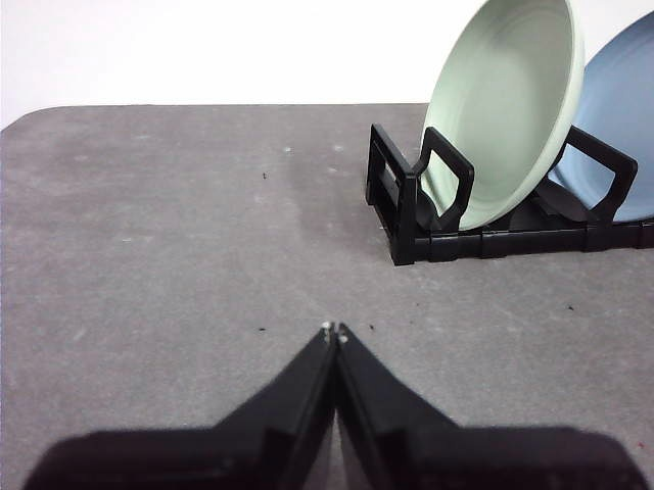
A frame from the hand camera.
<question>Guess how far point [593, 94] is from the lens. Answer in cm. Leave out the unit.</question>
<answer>46.0</answer>
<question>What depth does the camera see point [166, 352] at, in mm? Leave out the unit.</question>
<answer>283</answer>
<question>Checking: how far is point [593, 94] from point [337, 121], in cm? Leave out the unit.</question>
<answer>32.9</answer>
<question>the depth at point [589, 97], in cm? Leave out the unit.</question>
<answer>46.1</answer>
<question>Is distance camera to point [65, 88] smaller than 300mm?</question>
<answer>No</answer>
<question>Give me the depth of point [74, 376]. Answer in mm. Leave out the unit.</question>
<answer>266</answer>
